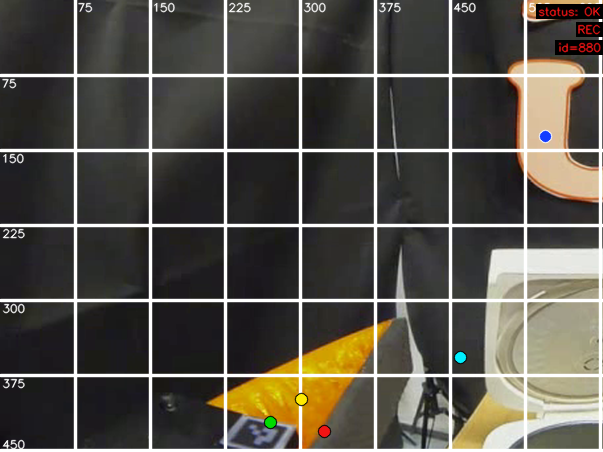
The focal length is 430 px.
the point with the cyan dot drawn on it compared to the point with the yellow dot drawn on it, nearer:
point with the yellow dot drawn on it
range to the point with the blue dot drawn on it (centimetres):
68.1
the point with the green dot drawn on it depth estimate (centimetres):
9.6
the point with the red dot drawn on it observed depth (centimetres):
9.7
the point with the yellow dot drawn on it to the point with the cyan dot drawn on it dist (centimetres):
104.1
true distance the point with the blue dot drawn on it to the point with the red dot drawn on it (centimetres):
78.0
